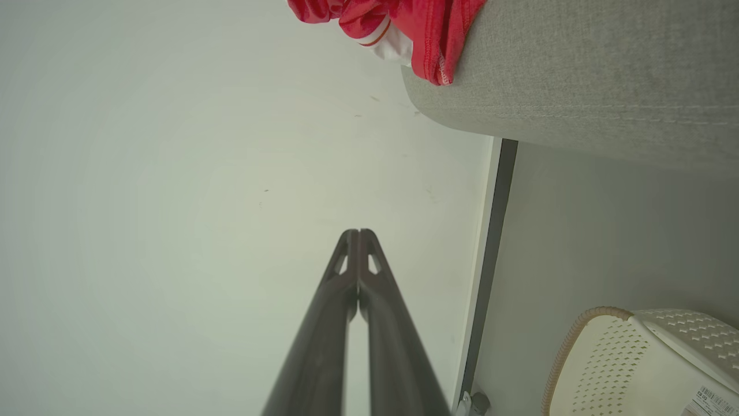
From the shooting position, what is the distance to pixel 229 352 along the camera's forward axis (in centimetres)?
81.4

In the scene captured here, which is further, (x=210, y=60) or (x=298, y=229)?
(x=298, y=229)

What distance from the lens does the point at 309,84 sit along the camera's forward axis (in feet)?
1.808

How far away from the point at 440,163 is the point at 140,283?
2.610ft

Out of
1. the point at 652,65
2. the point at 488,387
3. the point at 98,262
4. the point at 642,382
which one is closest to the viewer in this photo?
the point at 652,65

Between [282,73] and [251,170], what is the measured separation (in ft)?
0.686

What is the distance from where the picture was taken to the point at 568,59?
5.87 inches

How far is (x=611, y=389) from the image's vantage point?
428 mm

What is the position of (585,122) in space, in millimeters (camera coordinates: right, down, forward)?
(129, -65, 169)

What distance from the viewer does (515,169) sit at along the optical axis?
693 millimetres

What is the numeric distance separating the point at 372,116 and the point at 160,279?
65.4 centimetres

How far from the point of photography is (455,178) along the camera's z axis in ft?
2.182

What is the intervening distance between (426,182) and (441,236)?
155 mm

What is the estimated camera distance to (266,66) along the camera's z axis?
0.529 meters

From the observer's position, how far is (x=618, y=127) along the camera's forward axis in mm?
151

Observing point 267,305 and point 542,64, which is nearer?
point 542,64

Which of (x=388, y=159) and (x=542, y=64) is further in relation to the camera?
(x=388, y=159)

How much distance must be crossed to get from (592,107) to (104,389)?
4.176 ft

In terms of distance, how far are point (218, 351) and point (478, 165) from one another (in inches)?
34.73

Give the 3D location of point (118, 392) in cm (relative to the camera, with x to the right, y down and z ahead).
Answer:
(-79.5, 51.1, 80.7)

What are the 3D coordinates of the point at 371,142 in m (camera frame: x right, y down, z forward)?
(-0.006, -0.187, 0.612)

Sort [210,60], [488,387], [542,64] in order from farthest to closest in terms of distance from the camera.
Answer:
[488,387]
[210,60]
[542,64]

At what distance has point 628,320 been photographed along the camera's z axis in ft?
1.026
